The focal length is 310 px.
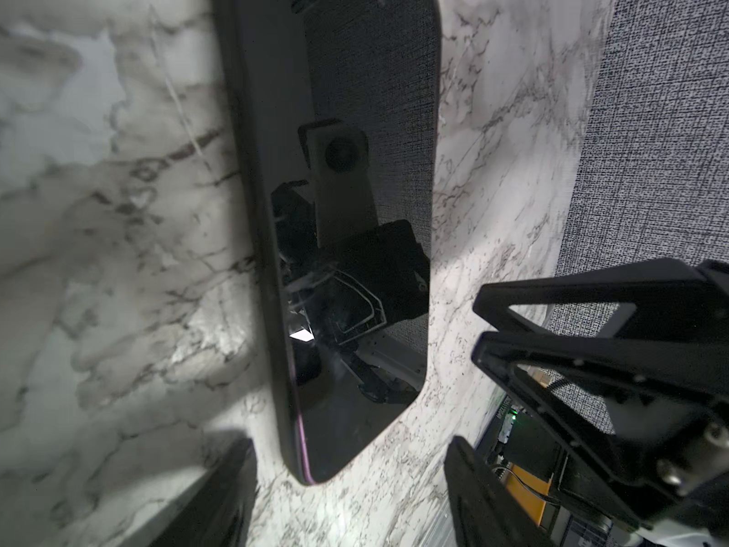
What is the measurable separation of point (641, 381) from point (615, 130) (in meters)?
0.565

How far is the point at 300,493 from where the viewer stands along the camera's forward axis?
11.9 centimetres

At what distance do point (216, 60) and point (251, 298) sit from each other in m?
0.053

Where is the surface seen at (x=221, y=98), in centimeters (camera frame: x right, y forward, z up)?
(-3.2, 6.7, 3.6)

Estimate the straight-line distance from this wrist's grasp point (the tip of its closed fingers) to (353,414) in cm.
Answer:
2.7

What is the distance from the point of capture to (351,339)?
0.360 feet

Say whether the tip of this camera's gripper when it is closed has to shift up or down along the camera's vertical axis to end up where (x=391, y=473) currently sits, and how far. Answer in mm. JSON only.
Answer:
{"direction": "down", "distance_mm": 61}

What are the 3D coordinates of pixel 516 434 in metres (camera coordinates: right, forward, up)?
(0.195, 0.404, -0.195)

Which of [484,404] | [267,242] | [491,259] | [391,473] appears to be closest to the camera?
[267,242]

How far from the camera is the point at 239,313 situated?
8.2 cm

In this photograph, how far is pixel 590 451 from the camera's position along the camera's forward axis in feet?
0.385

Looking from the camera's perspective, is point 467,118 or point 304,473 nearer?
point 304,473

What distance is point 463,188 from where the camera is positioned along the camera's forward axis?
0.586ft

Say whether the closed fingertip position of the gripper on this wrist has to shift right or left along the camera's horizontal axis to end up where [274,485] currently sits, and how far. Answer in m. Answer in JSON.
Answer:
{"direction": "left", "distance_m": 0.026}

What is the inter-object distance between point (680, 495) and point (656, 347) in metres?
0.048

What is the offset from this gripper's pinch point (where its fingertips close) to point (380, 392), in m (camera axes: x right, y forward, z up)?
(0.013, 0.039, 0.005)

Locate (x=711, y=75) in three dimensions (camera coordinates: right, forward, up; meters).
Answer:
(0.457, 0.437, 0.247)

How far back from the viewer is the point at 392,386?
139 mm

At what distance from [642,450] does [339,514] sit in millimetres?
128

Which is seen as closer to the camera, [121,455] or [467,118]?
[121,455]

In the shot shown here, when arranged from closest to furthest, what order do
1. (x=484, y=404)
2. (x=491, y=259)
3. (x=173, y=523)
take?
1. (x=173, y=523)
2. (x=491, y=259)
3. (x=484, y=404)

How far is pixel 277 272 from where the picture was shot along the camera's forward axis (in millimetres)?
81

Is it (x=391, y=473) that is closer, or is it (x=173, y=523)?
(x=173, y=523)

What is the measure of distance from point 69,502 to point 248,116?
8.5 centimetres

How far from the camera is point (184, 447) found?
76 millimetres

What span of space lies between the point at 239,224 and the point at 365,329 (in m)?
0.059

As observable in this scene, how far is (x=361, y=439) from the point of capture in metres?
0.129
